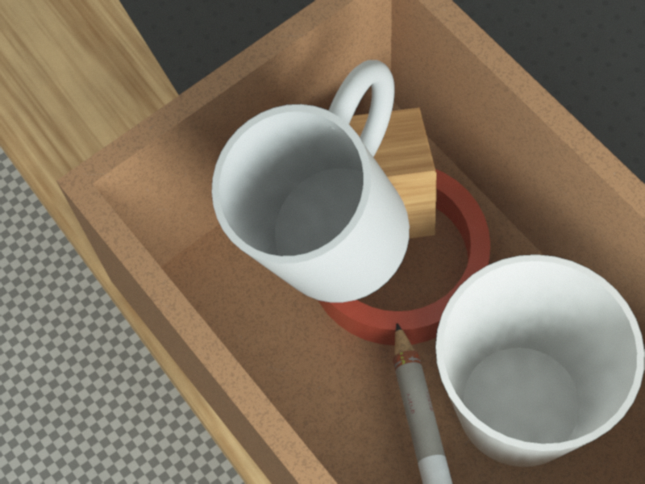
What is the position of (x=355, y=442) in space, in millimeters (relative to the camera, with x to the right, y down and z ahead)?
(17, 101, 614)

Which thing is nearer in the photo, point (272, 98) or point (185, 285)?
point (272, 98)

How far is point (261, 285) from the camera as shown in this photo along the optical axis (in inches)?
25.64

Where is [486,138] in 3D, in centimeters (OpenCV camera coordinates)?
(8.3, -5.3, 61.6)

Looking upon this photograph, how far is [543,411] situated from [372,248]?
0.155 m

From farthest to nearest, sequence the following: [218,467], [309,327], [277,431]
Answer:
[218,467], [309,327], [277,431]

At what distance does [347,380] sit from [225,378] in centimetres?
13.1

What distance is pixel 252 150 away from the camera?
521 millimetres

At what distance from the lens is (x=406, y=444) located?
0.612 meters

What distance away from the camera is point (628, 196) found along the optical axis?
0.533 metres

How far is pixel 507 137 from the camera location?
594mm

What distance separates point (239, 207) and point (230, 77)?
0.248 ft

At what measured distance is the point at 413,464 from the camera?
0.608m

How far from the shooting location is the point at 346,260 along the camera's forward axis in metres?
0.504

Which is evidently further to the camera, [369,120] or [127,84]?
[127,84]

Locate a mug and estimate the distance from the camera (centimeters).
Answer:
(316, 193), 57.9 centimeters

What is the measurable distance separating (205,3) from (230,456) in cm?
27.8

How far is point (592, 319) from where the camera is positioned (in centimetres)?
57.3
